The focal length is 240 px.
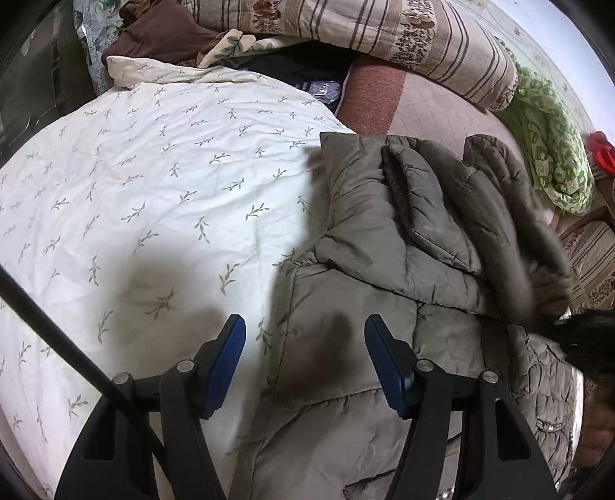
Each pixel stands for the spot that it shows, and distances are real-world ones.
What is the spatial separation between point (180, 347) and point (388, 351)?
0.391ft

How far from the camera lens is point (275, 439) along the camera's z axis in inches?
3.77

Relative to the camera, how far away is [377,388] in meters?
0.123

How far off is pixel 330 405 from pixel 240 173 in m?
0.224

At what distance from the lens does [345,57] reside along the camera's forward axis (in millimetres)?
369

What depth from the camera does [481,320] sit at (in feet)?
0.583

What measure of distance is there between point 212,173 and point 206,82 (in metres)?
0.281

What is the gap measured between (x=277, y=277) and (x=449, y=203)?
6.54 inches

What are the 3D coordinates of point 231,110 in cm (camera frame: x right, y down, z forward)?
(-11.2, -22.2, 29.3)

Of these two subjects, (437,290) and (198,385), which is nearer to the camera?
(198,385)

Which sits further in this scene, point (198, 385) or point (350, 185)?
point (350, 185)

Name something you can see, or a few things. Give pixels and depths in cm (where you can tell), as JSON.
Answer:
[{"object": "green patterned cloth", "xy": [549, 153]}, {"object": "striped floral quilt", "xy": [384, 30]}, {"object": "jacket", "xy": [404, 246], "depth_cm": 16.5}, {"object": "white leaf-print duvet", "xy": [153, 173], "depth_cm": 19.9}]

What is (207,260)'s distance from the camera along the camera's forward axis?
166 mm

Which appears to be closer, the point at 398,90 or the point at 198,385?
the point at 198,385

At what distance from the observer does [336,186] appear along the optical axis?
193 mm

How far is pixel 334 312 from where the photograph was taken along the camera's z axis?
14.1 cm

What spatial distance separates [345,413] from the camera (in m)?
0.109

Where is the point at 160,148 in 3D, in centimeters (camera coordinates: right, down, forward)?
(-17.3, -13.2, 22.2)
